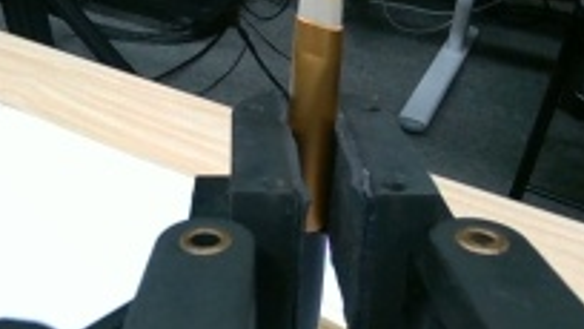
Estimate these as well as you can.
estimated depth of the stick at (313, 70) (meters):
0.1
range delta the point at (247, 21) minus the point at (468, 121) (meters):
0.3
distance the stick at (313, 70) to the point at (84, 21) (meters):
1.6
range to the point at (1, 173) (meters):
0.4
the point at (84, 21) depth from viewpoint (meters):
1.5
viewer distance to the point at (47, 178) (meters):
0.4
the point at (84, 32) z distance from camera (meters):
1.5
